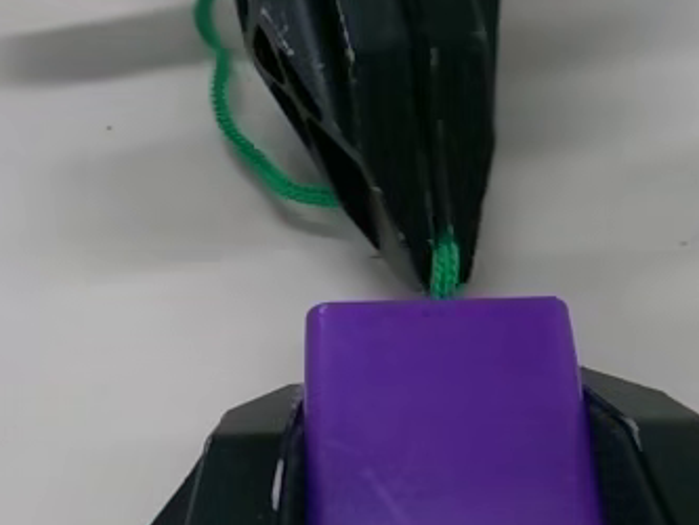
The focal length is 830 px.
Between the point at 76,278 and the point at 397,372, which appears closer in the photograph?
the point at 397,372

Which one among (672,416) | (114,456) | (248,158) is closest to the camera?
(672,416)

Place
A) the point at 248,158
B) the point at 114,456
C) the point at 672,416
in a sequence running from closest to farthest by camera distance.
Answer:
the point at 672,416 < the point at 114,456 < the point at 248,158

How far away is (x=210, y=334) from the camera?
108mm

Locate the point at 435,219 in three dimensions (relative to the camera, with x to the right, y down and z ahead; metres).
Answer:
(0.010, -0.005, 0.095)

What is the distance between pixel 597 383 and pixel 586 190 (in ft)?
0.13

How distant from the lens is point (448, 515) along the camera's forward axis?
0.07 metres

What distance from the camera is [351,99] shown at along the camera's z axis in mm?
92

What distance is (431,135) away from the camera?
0.309 feet

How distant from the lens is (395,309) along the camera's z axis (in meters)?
0.09

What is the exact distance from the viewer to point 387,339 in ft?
0.28

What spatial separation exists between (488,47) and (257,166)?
0.04 metres

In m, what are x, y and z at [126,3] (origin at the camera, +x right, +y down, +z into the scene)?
(-0.039, -0.045, 0.149)

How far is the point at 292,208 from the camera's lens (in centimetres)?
12.1

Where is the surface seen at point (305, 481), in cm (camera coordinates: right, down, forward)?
(-0.4, 2.1, 7.8)

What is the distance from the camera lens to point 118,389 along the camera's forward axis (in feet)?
0.34

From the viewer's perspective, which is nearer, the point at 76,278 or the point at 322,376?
the point at 322,376

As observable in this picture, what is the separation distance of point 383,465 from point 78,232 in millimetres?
64

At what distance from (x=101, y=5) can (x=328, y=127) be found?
2.98 inches

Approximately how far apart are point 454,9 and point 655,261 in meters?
0.04

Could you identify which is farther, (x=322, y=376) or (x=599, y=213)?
(x=599, y=213)

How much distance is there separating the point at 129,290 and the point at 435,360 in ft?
0.16

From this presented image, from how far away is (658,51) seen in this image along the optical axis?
13.6 centimetres
